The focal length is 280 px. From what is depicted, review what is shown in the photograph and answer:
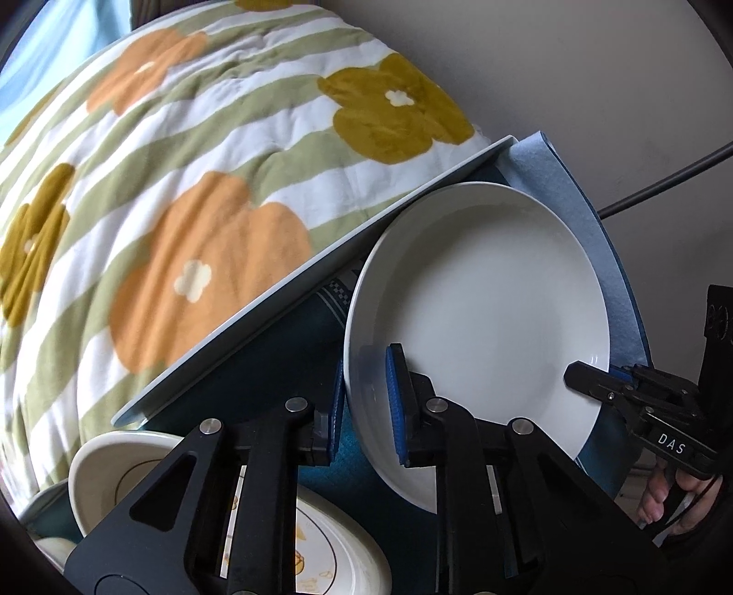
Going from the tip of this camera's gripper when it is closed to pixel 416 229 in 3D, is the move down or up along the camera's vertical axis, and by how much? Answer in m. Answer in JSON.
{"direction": "up", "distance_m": 0.059}

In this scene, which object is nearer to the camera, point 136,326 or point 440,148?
point 136,326

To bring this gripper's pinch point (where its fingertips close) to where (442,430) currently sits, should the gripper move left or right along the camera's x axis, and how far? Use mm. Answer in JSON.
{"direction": "right", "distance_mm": 21}

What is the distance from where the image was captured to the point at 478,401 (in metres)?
0.138

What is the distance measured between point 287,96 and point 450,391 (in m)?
0.441

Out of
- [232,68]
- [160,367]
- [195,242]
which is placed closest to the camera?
[160,367]

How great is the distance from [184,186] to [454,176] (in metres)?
0.323

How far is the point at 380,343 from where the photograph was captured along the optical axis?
11.9cm

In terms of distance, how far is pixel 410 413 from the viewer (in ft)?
0.248

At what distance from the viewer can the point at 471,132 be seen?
40.2cm

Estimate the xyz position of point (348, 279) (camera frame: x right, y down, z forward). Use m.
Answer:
(-0.008, -0.001, 0.134)

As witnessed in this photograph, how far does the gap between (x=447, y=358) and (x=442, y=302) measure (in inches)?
1.14

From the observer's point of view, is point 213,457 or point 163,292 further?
point 163,292

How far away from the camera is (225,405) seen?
0.108 metres

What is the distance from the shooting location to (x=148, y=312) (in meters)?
0.246

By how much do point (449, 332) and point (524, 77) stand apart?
52.3cm

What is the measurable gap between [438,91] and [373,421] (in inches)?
20.15

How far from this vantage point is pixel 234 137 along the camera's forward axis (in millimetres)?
322

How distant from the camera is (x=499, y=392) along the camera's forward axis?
142mm

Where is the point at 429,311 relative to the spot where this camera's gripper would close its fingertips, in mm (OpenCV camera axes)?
(31, -21, 6)

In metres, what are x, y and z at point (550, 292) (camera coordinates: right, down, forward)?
(0.115, 0.006, 0.150)

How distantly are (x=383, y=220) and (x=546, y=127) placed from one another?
502 millimetres

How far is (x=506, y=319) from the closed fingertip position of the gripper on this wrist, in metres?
0.083

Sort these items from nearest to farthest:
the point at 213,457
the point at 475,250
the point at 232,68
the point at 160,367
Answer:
the point at 213,457 → the point at 475,250 → the point at 160,367 → the point at 232,68

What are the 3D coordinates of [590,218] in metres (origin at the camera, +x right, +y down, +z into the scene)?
(0.131, -0.038, 0.125)

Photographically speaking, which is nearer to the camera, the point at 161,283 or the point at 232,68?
the point at 161,283

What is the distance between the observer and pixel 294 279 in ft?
0.344
